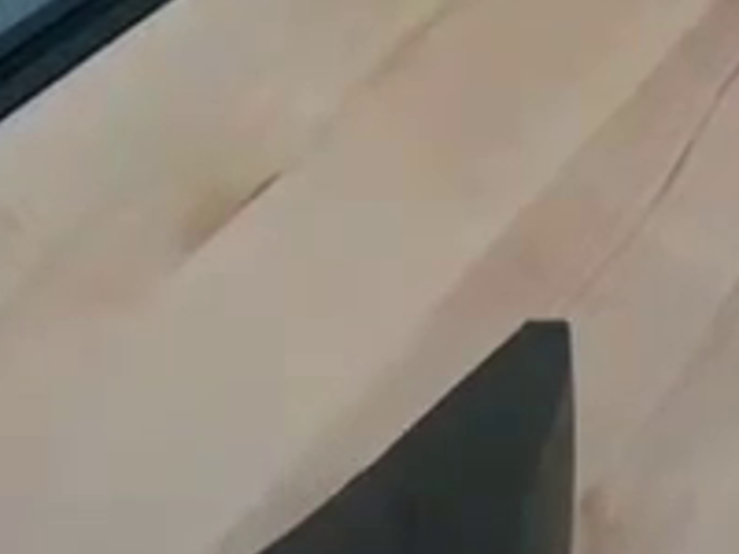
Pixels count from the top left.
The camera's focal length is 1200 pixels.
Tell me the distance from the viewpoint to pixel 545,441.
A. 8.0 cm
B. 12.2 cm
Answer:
A
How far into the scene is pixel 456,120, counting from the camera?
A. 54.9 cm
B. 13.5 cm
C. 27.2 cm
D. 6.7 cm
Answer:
C
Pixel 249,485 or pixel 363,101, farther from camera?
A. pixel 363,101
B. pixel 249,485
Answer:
A
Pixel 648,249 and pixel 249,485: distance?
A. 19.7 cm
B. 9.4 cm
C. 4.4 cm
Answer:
B
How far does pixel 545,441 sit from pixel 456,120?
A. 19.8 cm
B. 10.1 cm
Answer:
A
